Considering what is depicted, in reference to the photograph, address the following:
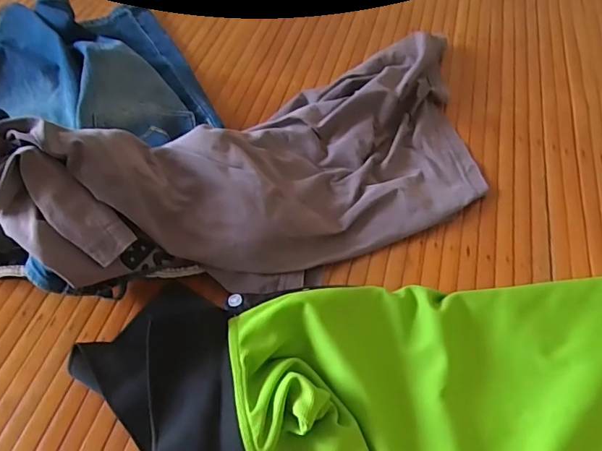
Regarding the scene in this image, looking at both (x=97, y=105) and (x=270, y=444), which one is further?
(x=97, y=105)

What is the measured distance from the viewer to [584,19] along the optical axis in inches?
29.79

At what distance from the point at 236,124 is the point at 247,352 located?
31.4cm

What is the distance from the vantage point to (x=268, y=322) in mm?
378

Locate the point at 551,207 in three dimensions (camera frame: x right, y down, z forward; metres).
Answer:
(0.262, -0.019, 0.526)

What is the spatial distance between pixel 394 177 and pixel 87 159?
0.313 meters

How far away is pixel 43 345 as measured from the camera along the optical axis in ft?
1.326

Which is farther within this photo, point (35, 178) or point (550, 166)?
point (550, 166)

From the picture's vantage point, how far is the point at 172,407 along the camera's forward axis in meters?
0.348

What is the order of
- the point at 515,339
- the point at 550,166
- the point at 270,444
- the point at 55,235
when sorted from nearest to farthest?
the point at 270,444, the point at 55,235, the point at 515,339, the point at 550,166

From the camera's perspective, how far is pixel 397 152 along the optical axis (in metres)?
0.548

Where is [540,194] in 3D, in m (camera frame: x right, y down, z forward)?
(0.255, -0.033, 0.536)

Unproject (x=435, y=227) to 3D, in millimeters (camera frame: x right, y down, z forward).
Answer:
(135, 2, 497)

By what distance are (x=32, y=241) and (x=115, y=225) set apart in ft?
0.213

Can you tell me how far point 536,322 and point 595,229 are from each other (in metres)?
0.149

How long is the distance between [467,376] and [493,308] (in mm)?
71

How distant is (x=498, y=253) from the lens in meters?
0.485

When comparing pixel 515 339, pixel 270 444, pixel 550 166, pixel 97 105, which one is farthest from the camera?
pixel 550 166

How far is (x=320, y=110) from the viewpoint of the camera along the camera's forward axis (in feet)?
1.804

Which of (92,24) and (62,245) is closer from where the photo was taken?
(62,245)

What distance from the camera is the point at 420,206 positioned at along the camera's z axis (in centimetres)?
49.5

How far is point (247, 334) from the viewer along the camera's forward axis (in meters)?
0.374

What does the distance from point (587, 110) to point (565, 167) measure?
11.6cm
